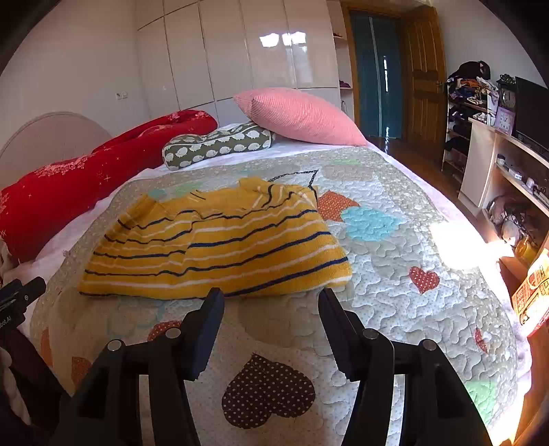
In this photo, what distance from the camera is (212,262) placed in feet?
0.811

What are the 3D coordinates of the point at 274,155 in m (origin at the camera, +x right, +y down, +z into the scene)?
(0.012, -0.256, 0.632)

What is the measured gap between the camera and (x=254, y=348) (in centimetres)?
18.2

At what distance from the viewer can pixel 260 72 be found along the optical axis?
5.315 ft

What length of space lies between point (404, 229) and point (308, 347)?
226mm

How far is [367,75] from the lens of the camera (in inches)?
81.73

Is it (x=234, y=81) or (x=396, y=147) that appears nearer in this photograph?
(x=234, y=81)

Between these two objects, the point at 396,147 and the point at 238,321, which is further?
the point at 396,147

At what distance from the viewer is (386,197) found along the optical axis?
1.132ft

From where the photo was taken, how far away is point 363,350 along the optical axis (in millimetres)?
64

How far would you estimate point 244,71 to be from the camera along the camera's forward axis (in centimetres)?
162.1

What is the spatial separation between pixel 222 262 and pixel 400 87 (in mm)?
3503

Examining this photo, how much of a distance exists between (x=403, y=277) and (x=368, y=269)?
4.7 centimetres

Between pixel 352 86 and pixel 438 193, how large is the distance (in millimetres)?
2543

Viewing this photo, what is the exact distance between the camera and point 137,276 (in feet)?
0.802

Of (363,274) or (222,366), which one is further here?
(363,274)

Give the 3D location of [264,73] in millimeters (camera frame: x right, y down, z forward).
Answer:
(-57, -1612, 1628)

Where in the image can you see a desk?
(498, 165)
